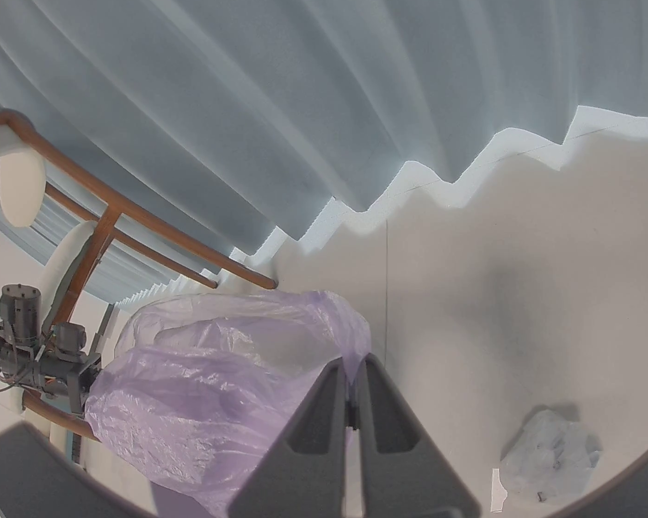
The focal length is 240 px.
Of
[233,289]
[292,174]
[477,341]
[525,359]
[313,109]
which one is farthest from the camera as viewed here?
[233,289]

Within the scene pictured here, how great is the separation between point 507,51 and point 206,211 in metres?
0.69

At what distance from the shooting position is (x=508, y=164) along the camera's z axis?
339 mm

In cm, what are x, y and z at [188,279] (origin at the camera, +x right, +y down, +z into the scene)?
(-60.2, 9.8, 101.2)

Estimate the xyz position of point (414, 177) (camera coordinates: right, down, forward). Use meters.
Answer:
(0.190, -0.172, 0.469)

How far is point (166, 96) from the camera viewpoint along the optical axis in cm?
32.3

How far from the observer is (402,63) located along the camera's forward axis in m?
0.25

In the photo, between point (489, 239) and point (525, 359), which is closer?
point (525, 359)

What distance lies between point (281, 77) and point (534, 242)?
44.3 cm

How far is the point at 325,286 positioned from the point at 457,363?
0.28 meters

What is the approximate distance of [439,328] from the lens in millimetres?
311

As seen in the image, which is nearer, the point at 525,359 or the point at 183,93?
the point at 525,359

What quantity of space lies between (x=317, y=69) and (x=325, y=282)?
383 mm

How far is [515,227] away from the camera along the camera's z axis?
29.3 cm

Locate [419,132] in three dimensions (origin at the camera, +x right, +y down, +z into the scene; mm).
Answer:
(153, -207, 342)

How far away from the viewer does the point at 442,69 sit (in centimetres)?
25.0

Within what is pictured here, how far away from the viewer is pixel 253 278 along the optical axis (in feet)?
1.85

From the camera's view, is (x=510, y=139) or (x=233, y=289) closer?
(x=510, y=139)

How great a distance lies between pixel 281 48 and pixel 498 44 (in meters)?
0.32

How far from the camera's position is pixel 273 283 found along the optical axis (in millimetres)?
593

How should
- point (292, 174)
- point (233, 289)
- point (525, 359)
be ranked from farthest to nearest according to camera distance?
point (233, 289), point (292, 174), point (525, 359)

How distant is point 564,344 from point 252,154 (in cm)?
58.0

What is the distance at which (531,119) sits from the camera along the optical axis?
0.28m
